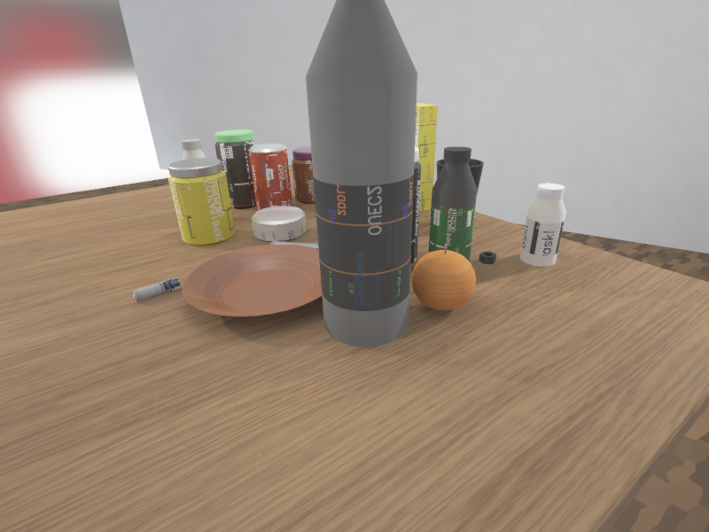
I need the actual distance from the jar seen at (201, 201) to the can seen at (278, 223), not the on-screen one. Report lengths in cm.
Around 11.4cm.
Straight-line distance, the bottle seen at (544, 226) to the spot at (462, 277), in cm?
Straight line: 17.3cm.
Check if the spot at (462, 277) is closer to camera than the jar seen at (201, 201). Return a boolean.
true
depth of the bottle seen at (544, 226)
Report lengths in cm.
I'd estimate 49.5cm.
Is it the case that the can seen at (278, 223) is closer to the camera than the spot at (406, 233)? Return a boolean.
false
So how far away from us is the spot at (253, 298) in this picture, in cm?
That's 45.8cm.
